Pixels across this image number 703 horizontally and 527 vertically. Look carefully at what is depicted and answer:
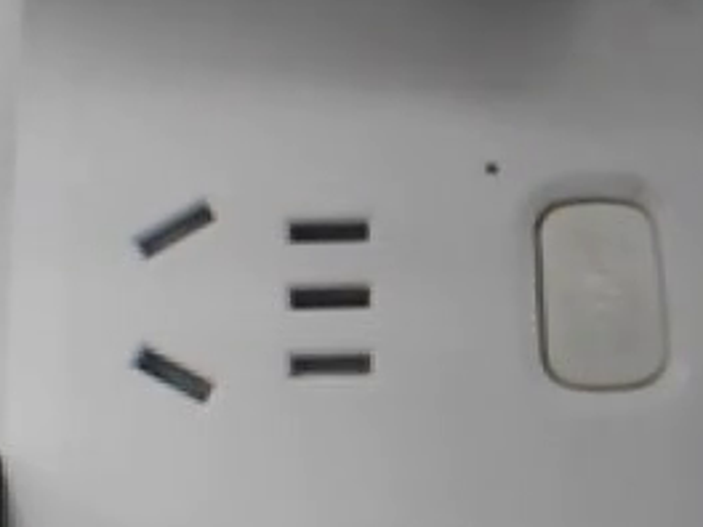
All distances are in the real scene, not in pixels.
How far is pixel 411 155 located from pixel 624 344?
26 millimetres

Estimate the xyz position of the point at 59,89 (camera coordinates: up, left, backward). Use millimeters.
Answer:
(16, 27, -124)

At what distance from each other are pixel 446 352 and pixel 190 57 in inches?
1.46

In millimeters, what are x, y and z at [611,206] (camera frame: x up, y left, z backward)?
(5, -24, -122)

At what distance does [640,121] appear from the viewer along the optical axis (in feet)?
0.409

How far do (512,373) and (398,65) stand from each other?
31mm

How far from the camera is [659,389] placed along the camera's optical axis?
4.63 inches

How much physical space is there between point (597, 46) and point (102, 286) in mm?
52

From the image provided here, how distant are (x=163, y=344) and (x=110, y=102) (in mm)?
24

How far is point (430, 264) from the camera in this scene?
119 millimetres

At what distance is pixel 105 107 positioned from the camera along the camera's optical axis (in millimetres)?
124

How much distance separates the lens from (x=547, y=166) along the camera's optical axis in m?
0.123

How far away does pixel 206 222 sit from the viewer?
12.1cm

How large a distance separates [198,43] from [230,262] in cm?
2.2

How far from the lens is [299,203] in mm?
121

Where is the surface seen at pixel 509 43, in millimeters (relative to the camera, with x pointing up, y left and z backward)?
(21, -15, -126)

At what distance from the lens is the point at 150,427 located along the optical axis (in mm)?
117

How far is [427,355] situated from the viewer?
0.117 metres
